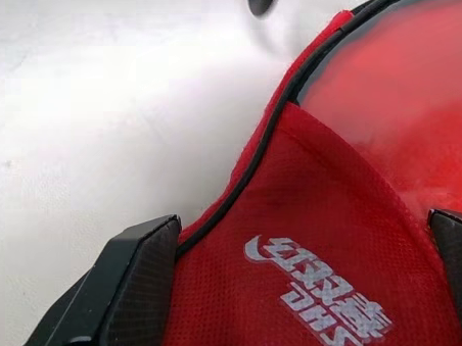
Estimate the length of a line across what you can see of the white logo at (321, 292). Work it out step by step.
True span ≈ 3.3 cm
Opposite edges: (270, 238), (368, 342)
Apparent span = √((368 − 270)² + (342 − 238)²) = 143 px
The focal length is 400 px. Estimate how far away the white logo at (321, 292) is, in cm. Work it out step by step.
Distance from the camera = focal length × true span / apparent span = 400 × 3.3 / 143 = 9.2 cm
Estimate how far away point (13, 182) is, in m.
0.127
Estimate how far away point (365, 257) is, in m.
0.099
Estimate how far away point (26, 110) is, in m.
0.144
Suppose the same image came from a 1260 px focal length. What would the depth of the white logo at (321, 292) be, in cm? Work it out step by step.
Distance from the camera = focal length × true span / apparent span = 1260 × 3.3 / 143 = 29.1 cm
